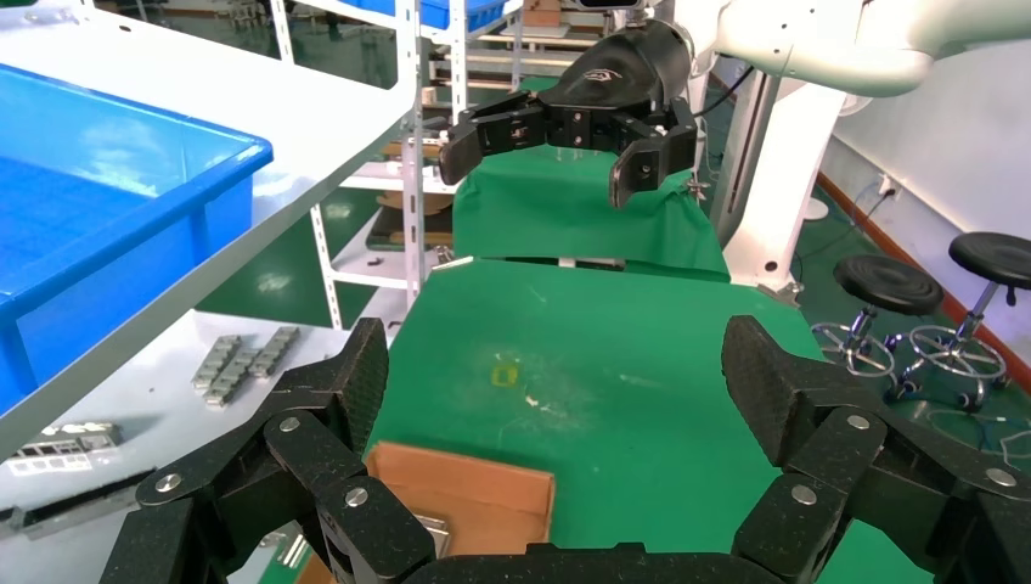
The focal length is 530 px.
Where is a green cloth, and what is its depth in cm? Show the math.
Position in the image: (535, 212)
Opposite edges: (456, 195), (708, 221)
Size in pixels = sqrt((708 - 456)^2 + (221 - 195)^2) = 253 px
True size ≈ 63.6 cm
Distance from the camera = focal length * true size / size in pixels = 530 * 63.6 / 253 = 133.2 cm
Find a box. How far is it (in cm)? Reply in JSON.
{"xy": [491, 498], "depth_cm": 51.1}
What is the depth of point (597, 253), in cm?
139.3
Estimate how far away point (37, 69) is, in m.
0.557
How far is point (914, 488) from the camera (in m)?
0.096
